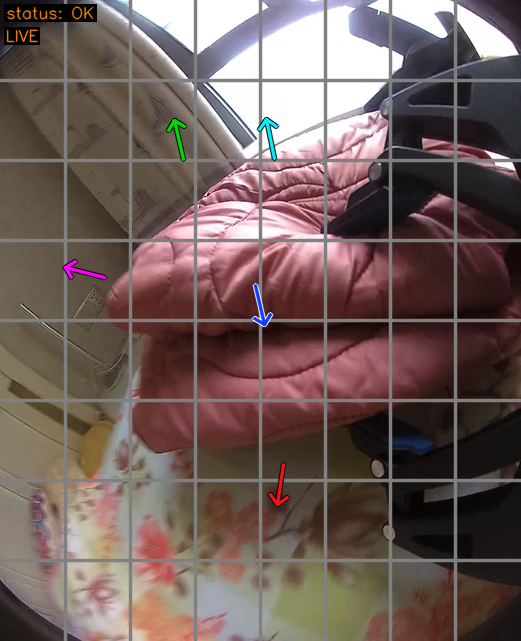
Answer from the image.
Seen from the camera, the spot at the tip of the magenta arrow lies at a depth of 74.1 cm.
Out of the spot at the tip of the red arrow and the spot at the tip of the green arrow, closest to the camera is the spot at the tip of the red arrow.
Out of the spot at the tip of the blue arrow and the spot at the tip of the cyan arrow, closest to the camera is the spot at the tip of the blue arrow.
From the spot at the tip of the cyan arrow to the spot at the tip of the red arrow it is 123.2 cm.
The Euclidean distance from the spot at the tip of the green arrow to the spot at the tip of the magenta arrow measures 69.8 cm.
